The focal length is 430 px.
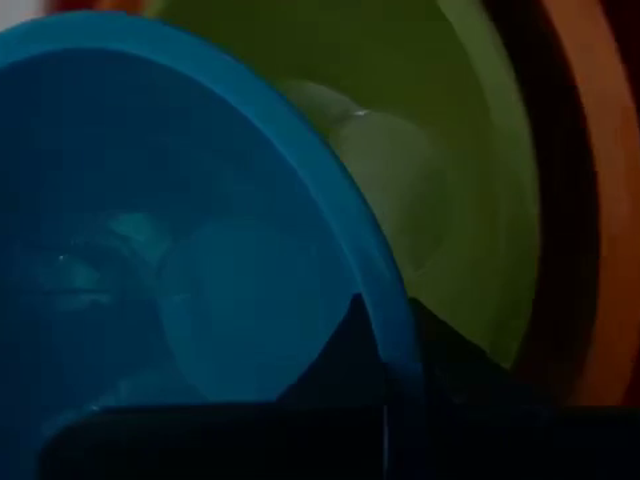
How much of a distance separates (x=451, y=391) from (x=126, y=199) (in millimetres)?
125

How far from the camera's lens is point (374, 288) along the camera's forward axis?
8.1 centimetres

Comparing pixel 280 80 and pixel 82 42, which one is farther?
pixel 280 80

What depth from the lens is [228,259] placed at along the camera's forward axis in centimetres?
14.6

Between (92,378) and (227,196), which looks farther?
(92,378)

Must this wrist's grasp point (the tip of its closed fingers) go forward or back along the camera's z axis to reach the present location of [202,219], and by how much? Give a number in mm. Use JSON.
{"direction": "forward", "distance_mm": 39}

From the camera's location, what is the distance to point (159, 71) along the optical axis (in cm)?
10.6

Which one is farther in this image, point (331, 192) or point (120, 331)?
point (120, 331)

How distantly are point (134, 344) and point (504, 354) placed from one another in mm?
126

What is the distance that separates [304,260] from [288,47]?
0.291ft

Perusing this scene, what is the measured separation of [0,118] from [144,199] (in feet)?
0.136

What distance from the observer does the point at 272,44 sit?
168 mm

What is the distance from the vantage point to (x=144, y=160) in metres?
0.137

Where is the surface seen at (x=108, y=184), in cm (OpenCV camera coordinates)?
(-6.7, -1.8, 14.5)

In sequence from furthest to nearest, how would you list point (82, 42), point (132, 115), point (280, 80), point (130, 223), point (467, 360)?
1. point (280, 80)
2. point (130, 223)
3. point (132, 115)
4. point (82, 42)
5. point (467, 360)

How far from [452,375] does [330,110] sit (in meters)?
0.138

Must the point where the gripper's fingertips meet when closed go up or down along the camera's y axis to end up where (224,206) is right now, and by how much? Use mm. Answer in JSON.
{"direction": "up", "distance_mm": 31}

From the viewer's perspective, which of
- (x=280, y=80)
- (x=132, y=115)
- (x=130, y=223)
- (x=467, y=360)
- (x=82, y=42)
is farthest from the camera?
(x=280, y=80)

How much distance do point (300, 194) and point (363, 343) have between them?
52mm

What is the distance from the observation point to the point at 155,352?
0.160m

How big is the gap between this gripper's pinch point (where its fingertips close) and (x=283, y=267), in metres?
0.045

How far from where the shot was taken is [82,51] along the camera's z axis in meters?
0.104

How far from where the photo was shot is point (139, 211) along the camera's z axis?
15.1cm

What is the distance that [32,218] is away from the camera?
0.491ft

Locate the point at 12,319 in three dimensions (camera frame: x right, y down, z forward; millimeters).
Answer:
(-103, 27, 156)

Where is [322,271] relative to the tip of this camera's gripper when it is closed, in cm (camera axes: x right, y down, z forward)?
(-2.1, -1.1, 1.9)

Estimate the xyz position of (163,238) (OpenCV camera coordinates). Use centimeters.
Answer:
(-5.3, -0.1, 15.4)
